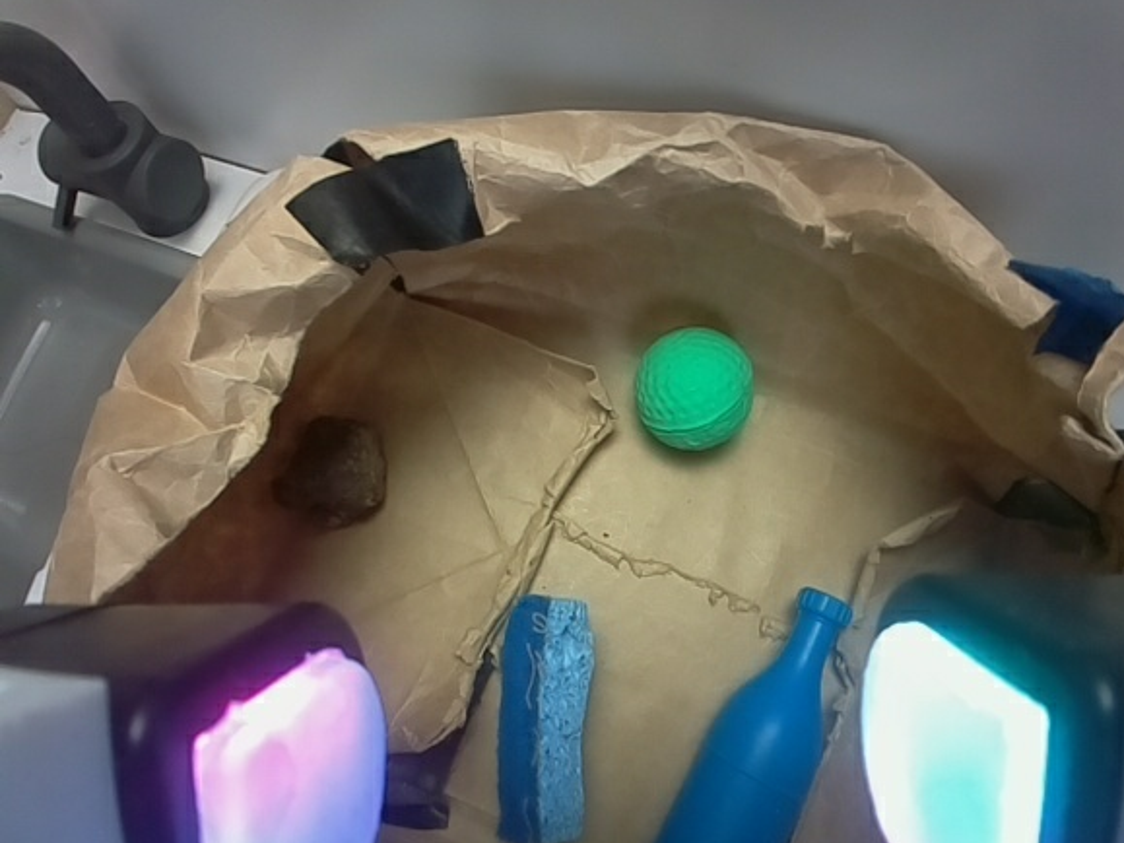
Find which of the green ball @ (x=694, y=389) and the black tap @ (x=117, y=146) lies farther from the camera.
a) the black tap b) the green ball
a

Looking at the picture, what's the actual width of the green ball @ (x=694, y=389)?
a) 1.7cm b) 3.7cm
b

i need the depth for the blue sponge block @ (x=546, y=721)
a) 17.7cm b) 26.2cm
a

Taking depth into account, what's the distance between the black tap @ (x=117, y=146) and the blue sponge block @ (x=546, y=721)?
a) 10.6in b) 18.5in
a

